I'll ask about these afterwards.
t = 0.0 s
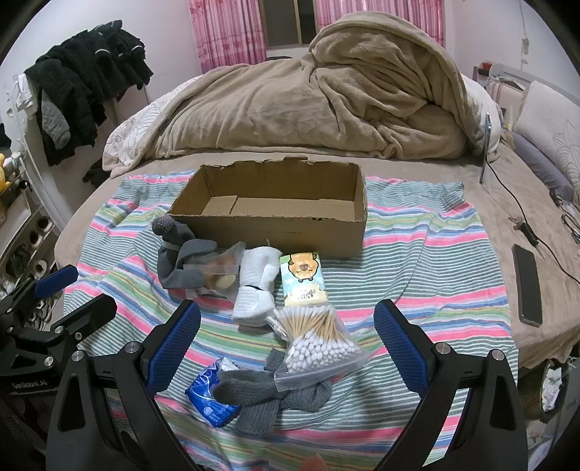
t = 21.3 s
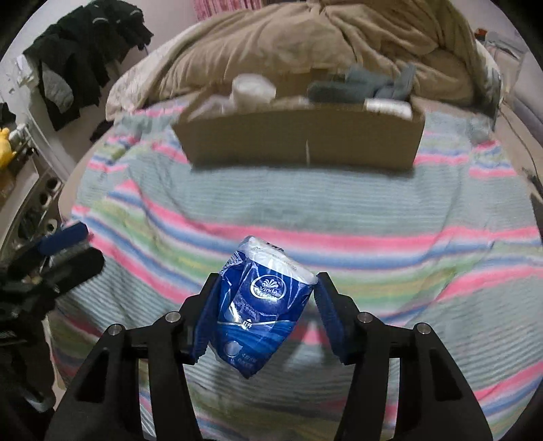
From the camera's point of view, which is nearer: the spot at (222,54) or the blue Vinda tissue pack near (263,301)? blue Vinda tissue pack near (263,301)
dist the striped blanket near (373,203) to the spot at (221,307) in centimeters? 15.2
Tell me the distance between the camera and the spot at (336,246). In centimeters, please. 17.0
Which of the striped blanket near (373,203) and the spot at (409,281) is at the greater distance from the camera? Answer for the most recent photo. striped blanket near (373,203)
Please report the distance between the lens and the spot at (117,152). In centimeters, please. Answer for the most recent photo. 32.2
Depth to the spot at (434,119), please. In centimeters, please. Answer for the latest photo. 23.6
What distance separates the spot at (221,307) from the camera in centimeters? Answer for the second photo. 10.4
